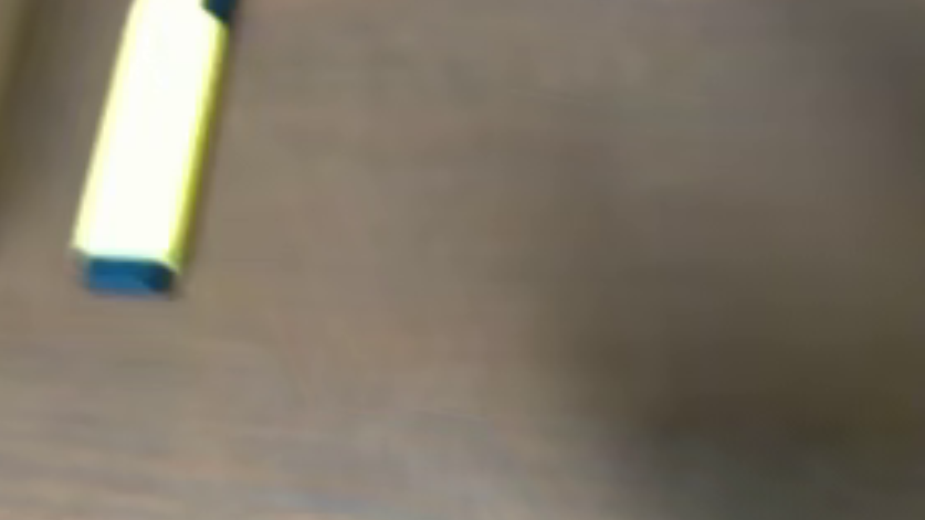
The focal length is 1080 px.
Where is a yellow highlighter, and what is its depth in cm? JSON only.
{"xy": [160, 104], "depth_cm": 29.3}
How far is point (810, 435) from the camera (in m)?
0.259
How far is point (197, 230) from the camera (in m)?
0.293
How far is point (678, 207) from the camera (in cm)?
27.9
